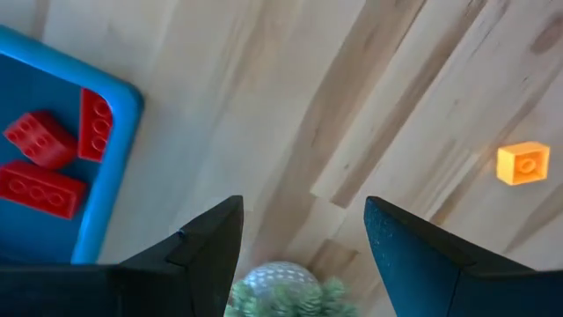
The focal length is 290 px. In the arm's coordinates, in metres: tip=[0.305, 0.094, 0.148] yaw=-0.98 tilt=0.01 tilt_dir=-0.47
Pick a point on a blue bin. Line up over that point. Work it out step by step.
Blue bin: pixel (41, 62)
Spot straight below the gripper: (293, 122)
Gap right in the image ~ -0.163 m
Gap up in the image ~ 0.054 m
Image right, in the arm's axes = (cos(yaw), sin(yaw)) = (cos(-0.98), sin(-0.98)) = (0.557, -0.830)
Image up, in the arm's axes = (-sin(yaw), cos(yaw)) = (0.830, 0.557)
Move = gap right * image right + gap up * image up = -0.163 * (0.557, -0.830) + 0.054 * (0.830, 0.557) = (-0.046, 0.165) m
New position = tip + move = (0.305, 0.094) + (-0.046, 0.165) = (0.259, 0.259) m
Distance to move = sqrt((-0.046)**2 + 0.165**2) = 0.171 m
Lined up to begin with (within 0.02 m)? 0.171 >= 0.02, so no
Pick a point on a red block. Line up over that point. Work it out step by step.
Red block: pixel (33, 187)
Spot straight below the gripper: (293, 122)
Gap right in the image ~ -0.235 m
Gap up in the image ~ -0.052 m
Image right, in the arm's axes = (cos(yaw), sin(yaw)) = (cos(-0.98), sin(-0.98)) = (0.557, -0.830)
Image up, in the arm's axes = (-sin(yaw), cos(yaw)) = (0.830, 0.557)
Move = gap right * image right + gap up * image up = -0.235 * (0.557, -0.830) + (-0.052) * (0.830, 0.557) = (-0.174, 0.166) m
New position = tip + move = (0.305, 0.094) + (-0.174, 0.166) = (0.131, 0.260) m
Distance to move = sqrt((-0.174)**2 + 0.166**2) = 0.240 m
Lined up to begin with (within 0.02 m)? 0.240 >= 0.02, so no
